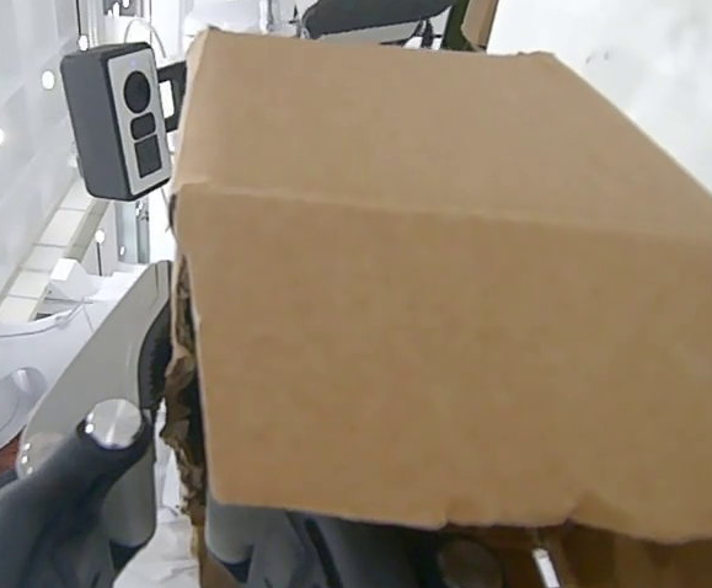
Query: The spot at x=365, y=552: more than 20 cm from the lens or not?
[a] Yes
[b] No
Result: b
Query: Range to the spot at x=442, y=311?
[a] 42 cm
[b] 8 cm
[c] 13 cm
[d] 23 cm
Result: b
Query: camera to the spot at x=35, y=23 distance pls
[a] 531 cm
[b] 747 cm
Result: a
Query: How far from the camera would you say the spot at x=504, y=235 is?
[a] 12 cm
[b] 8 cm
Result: b
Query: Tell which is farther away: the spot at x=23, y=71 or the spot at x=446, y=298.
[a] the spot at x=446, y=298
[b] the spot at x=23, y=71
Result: b
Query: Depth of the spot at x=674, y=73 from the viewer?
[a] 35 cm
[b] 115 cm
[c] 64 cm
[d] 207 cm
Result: a
